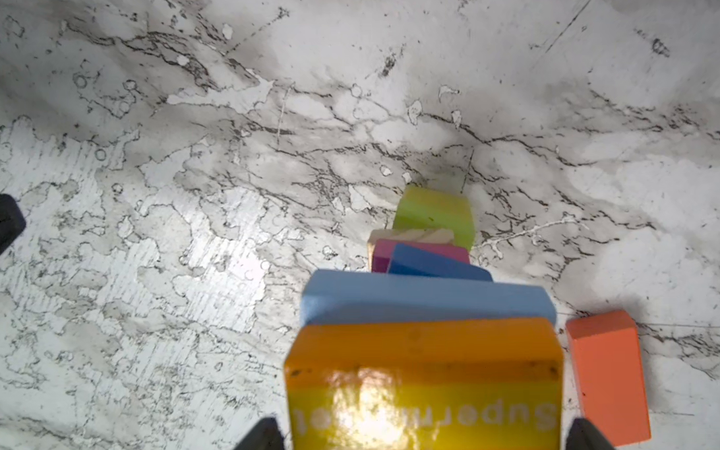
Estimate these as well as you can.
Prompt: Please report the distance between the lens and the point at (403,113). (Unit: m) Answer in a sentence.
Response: It's 0.193 meters away.

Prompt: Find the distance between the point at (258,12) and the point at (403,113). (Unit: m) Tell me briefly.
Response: Around 0.073 meters, point to point.

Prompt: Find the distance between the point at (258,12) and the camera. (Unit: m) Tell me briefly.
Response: Roughly 0.191 meters.

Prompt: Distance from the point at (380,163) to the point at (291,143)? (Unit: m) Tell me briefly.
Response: Looks like 0.041 meters.

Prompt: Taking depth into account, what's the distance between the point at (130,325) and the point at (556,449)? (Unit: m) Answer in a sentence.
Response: I get 0.221 meters.

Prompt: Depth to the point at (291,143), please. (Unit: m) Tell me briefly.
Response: About 0.206 meters.

